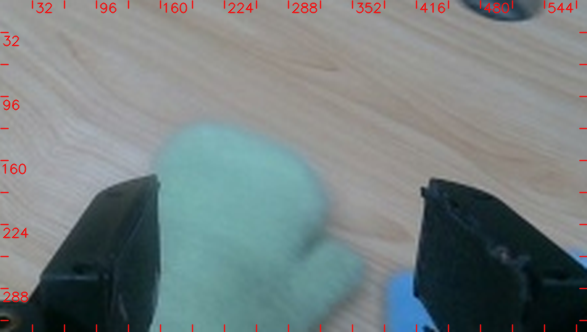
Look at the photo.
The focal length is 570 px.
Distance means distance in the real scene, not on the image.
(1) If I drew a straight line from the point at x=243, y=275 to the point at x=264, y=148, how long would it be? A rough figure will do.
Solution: 6 cm
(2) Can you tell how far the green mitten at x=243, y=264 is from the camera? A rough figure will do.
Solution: 20 cm
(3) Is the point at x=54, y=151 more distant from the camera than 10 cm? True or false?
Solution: true
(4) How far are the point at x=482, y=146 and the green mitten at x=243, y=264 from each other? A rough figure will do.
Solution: 13 cm
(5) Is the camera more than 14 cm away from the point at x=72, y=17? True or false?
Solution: true
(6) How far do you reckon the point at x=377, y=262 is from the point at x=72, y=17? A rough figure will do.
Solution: 19 cm
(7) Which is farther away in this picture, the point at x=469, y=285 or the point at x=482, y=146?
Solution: the point at x=482, y=146
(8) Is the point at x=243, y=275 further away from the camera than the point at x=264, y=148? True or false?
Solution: false
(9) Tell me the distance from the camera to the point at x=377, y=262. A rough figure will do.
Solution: 22 cm
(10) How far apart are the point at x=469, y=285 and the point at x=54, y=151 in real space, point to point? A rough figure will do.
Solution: 20 cm
